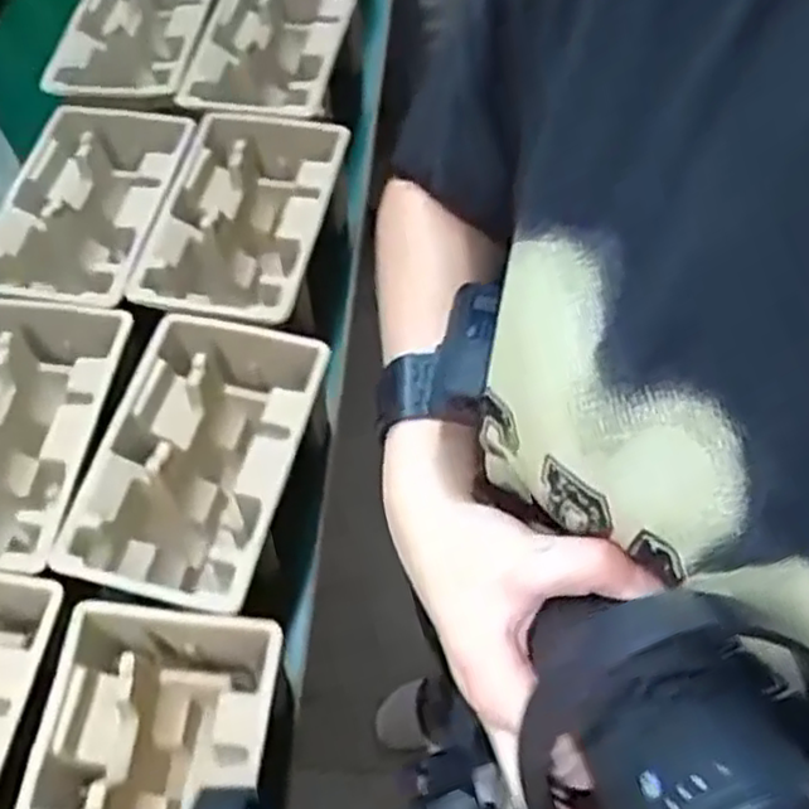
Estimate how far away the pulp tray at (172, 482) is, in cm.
66.8
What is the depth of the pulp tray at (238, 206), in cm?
78.7
